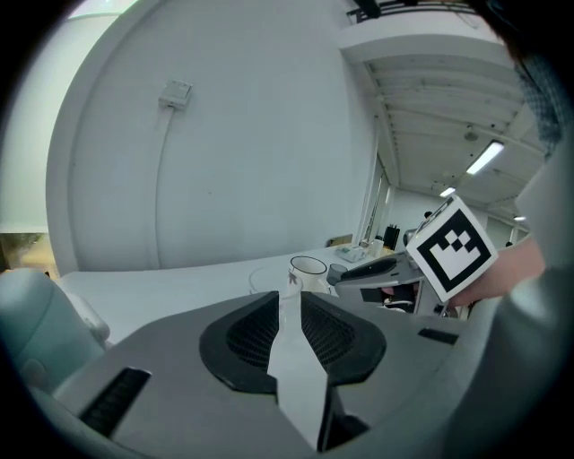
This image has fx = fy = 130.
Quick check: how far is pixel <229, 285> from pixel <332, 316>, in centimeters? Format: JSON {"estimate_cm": 30.8}
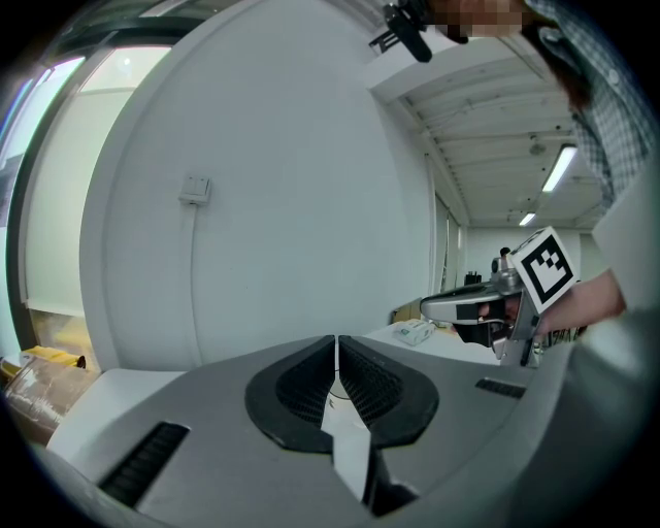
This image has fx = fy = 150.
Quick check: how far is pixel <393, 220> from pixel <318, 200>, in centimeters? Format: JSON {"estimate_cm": 59.6}
